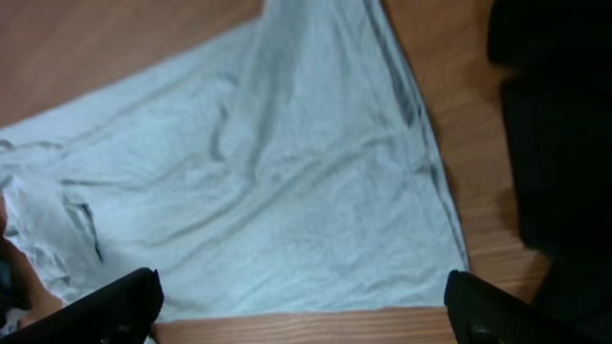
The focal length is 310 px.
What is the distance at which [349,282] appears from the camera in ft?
1.01

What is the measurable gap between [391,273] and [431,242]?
1.98 inches

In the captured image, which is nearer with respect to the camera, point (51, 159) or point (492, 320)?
point (492, 320)

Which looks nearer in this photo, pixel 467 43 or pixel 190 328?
pixel 467 43

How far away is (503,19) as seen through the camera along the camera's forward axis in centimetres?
19.4

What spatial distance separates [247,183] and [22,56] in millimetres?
336

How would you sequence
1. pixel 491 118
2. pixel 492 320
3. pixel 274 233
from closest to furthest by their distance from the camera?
pixel 492 320
pixel 491 118
pixel 274 233

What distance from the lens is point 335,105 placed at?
0.852ft

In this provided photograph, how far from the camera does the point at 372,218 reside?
0.913 ft

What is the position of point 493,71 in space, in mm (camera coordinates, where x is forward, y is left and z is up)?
(212, -132, 69)

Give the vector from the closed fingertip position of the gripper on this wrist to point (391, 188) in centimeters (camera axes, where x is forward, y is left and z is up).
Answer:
(16.9, -7.5, 2.0)

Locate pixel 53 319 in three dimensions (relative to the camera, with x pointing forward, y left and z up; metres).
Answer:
(0.061, 0.050, -0.030)

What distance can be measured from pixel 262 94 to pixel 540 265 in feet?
0.88

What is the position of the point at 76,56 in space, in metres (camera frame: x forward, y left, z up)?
(0.349, 0.258, 0.130)

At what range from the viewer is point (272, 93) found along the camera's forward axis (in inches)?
10.90

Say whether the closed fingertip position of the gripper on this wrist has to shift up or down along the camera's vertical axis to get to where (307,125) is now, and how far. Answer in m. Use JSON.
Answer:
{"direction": "up", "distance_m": 0.075}

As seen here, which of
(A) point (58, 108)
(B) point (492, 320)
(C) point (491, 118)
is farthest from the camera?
(A) point (58, 108)

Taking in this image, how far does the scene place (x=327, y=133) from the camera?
0.27 meters

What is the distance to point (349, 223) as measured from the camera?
0.29 m

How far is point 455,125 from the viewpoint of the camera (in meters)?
0.23

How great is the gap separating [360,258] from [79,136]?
0.37 meters

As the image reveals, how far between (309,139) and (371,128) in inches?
2.19

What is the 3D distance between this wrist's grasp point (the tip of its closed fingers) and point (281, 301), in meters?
0.28

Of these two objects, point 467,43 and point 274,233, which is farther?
point 274,233

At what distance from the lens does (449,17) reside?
212mm

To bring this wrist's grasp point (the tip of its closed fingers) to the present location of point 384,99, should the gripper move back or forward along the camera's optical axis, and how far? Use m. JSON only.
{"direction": "forward", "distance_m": 0.149}

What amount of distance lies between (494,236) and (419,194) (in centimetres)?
6.6
